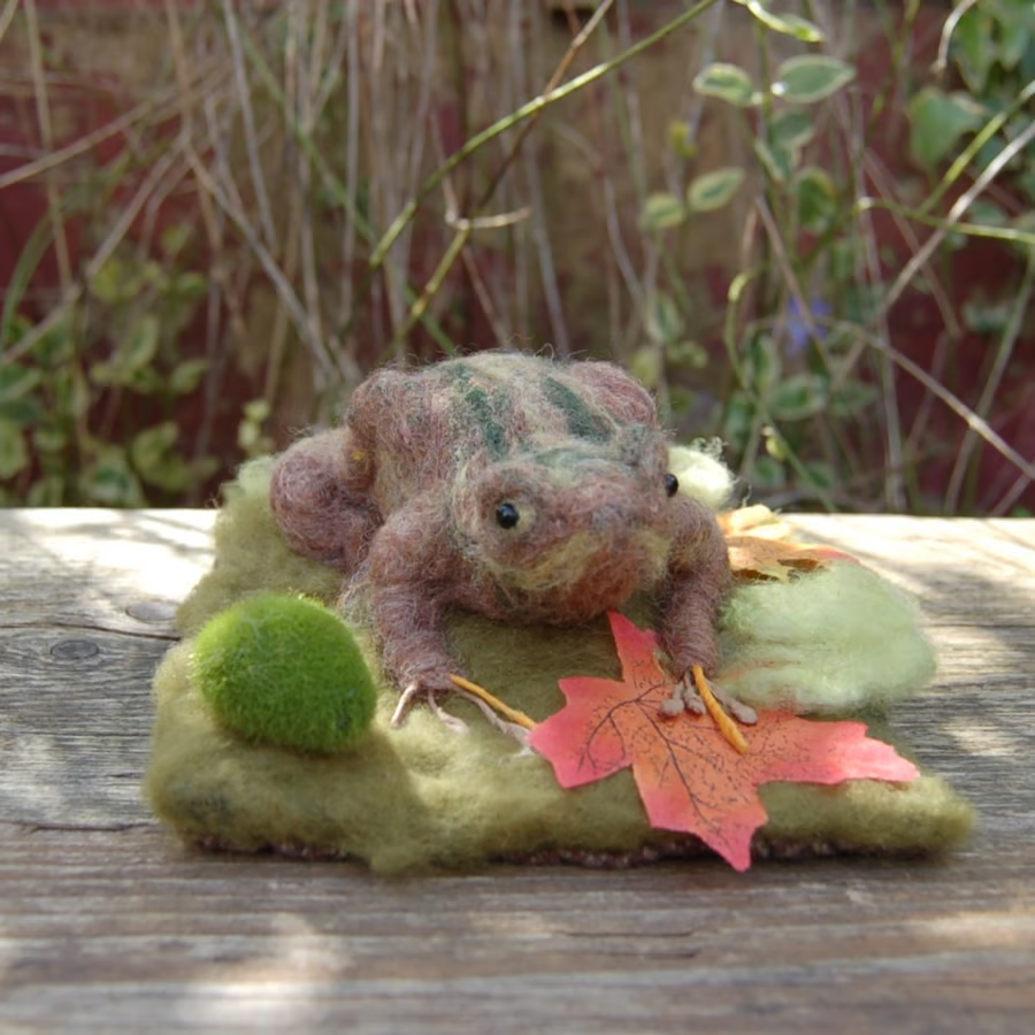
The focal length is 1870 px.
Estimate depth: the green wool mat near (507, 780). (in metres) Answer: about 0.317 metres
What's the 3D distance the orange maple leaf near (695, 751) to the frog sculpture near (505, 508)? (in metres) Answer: about 0.054 metres
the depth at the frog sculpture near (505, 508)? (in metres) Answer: about 0.327 metres
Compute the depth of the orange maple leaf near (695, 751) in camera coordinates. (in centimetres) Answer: about 32.7 centimetres
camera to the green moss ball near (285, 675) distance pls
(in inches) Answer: about 12.5 inches
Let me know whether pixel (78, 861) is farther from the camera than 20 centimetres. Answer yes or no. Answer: yes
